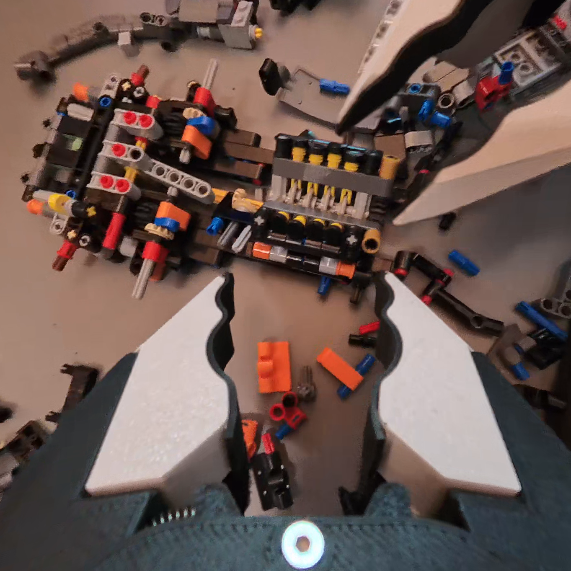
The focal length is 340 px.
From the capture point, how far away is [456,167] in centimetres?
11.2

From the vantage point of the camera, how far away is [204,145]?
0.174 meters

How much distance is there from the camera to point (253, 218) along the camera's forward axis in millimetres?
158

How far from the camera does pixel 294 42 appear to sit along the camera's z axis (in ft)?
0.679

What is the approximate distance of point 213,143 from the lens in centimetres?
18.1

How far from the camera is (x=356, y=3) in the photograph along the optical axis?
207 millimetres

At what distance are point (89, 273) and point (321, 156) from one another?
137 millimetres

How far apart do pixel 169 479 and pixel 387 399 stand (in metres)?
0.047

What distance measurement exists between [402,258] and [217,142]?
0.367 feet

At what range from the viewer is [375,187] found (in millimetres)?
148

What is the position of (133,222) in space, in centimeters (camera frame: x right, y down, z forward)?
(-7.1, -2.9, 16.7)

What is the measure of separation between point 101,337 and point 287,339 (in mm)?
99

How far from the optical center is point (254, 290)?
17.7 cm

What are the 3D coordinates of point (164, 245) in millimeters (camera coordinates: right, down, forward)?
(-57, -18, 167)

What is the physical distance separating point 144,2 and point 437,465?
290mm

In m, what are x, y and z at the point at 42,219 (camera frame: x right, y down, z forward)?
(-0.136, -0.036, 0.203)

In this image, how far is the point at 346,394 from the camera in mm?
153

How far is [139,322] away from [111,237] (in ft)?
0.156
